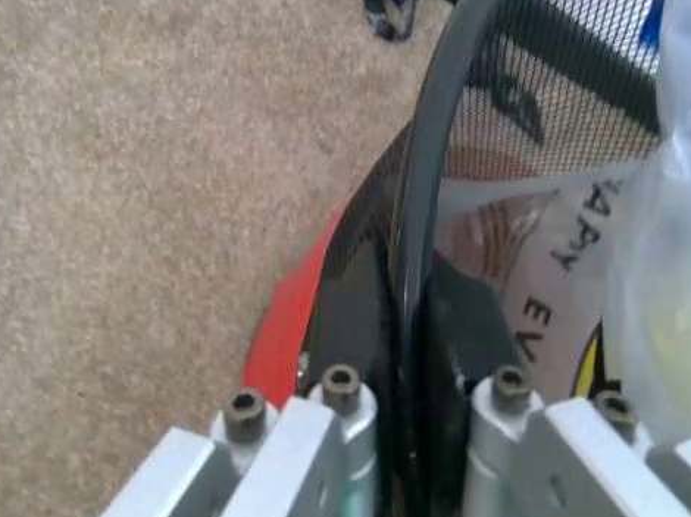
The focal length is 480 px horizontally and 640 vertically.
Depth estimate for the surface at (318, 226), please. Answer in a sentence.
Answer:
Along the camera's viewing axis, the surface at (318, 226) is 0.380 metres out.
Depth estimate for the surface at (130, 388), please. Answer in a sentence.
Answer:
Along the camera's viewing axis, the surface at (130, 388) is 0.302 metres out.
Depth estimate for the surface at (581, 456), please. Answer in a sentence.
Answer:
Along the camera's viewing axis, the surface at (581, 456) is 0.067 metres out.
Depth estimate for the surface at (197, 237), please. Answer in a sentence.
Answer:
Along the camera's viewing axis, the surface at (197, 237) is 0.336 metres out.
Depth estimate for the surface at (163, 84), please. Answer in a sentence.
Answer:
Along the camera's viewing axis, the surface at (163, 84) is 0.345 metres out.
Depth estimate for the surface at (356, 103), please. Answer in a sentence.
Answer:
Along the camera's viewing axis, the surface at (356, 103) is 0.415 metres out.
